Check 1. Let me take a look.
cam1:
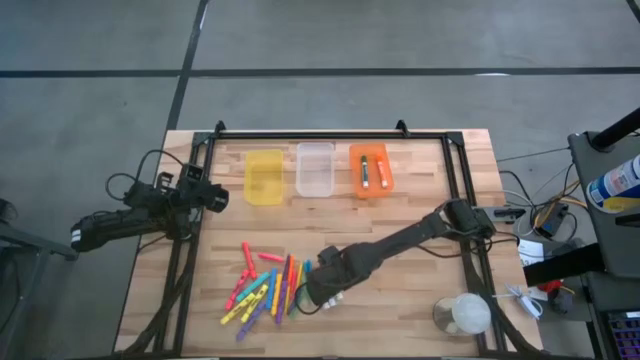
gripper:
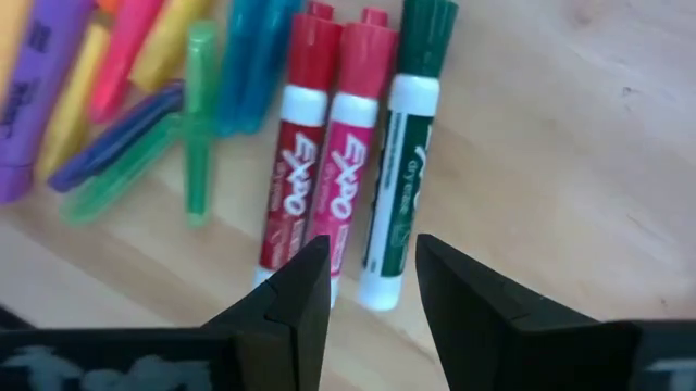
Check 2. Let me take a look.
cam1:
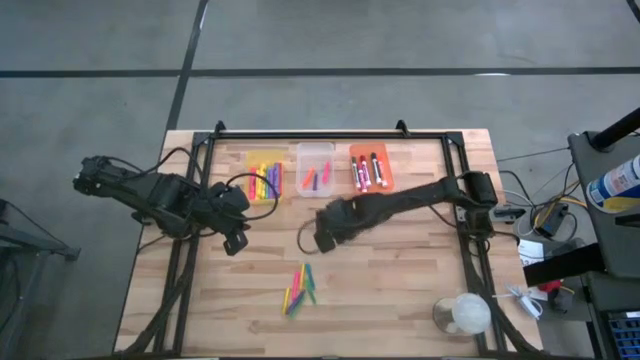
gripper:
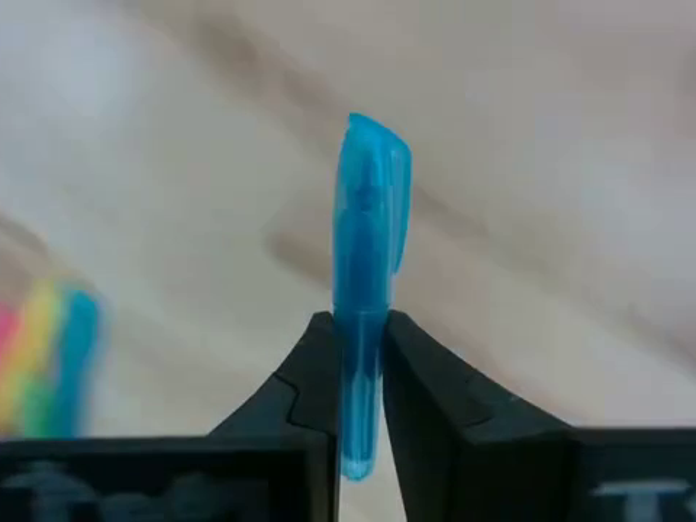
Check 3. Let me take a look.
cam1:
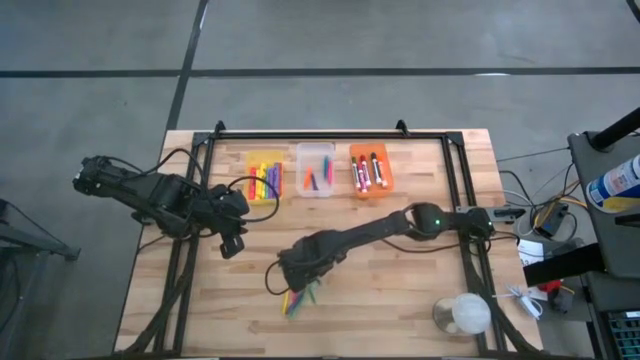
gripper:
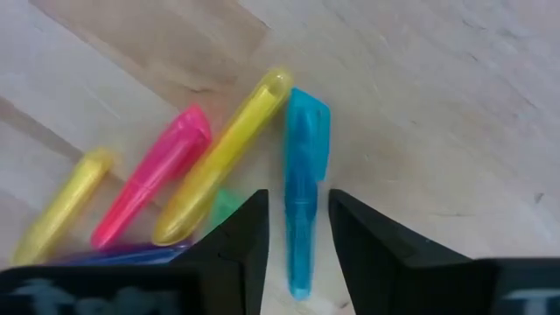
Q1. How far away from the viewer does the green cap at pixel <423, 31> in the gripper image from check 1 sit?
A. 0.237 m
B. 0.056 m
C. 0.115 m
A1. C

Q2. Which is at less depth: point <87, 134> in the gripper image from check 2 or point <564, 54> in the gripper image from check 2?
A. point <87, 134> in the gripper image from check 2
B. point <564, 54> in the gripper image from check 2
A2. B

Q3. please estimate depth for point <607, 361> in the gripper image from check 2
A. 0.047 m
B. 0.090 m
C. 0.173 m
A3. C

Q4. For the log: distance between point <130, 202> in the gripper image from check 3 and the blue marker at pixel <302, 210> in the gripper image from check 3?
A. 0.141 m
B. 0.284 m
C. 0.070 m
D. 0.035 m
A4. C

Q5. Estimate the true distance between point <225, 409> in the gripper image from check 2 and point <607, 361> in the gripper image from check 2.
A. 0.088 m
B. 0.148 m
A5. B

